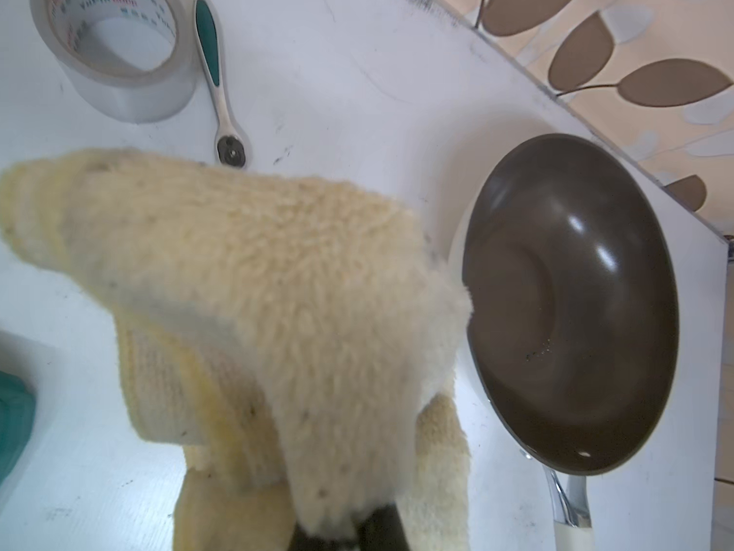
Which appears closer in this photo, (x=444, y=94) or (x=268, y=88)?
(x=268, y=88)

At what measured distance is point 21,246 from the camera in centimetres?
6.3

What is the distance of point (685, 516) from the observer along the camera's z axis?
503 mm

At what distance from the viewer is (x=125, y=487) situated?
0.228 metres

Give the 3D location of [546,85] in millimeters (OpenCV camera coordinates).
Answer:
(261, -260, 494)

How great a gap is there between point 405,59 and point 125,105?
288 millimetres

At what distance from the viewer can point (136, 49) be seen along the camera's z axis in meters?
0.261

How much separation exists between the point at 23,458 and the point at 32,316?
0.298 ft

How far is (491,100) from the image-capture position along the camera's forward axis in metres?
0.427

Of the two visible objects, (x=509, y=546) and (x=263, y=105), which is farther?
(x=509, y=546)

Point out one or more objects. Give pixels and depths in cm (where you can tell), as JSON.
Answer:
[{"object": "dark frying pan", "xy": [565, 303], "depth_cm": 42.6}, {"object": "pale yellow cloth", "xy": [262, 303]}, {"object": "tape roll", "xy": [117, 55], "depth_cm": 25.5}, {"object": "small ratchet wrench", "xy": [214, 75], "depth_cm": 27.6}]

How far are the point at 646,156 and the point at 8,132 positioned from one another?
790 mm

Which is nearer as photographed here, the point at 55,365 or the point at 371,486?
the point at 371,486

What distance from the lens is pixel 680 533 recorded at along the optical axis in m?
0.494

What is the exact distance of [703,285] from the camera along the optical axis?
59.0cm

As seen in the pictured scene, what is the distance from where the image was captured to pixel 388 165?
13.88 inches

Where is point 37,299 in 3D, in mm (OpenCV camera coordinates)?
(-236, 16, 218)

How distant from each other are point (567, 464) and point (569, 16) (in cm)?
47.1
